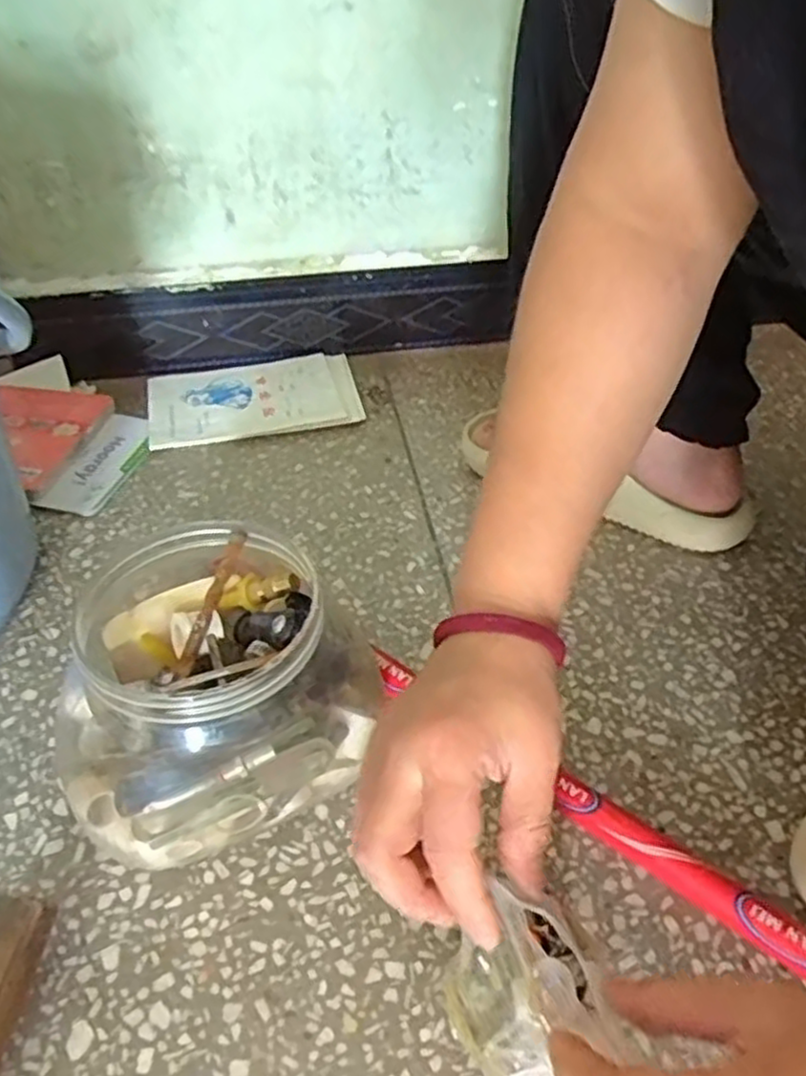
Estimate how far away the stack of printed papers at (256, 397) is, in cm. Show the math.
Opposite edges: (147, 416), (356, 386)
Actual size: about 21.5 cm
Size in the image = sqrt((356 - 147)^2 + (416 - 386)^2) = 211 px
Focal length: about 750 px
Distance = focal length * actual size / size in the image = 750 * 21.5 / 211 = 76.4 cm
